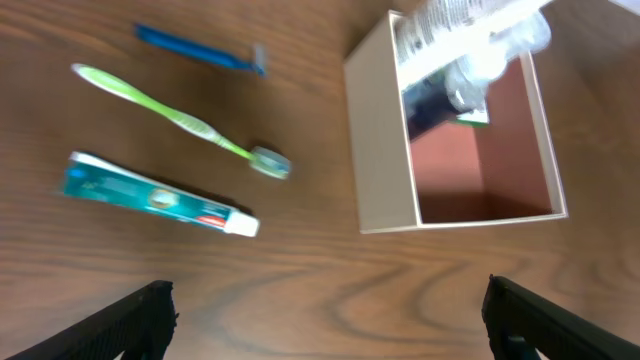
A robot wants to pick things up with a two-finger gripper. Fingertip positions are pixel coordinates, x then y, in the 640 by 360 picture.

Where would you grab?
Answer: [[182, 143], [201, 111]]

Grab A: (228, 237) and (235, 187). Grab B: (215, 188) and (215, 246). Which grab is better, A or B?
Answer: B

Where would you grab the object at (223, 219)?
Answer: [[160, 230], [178, 176]]

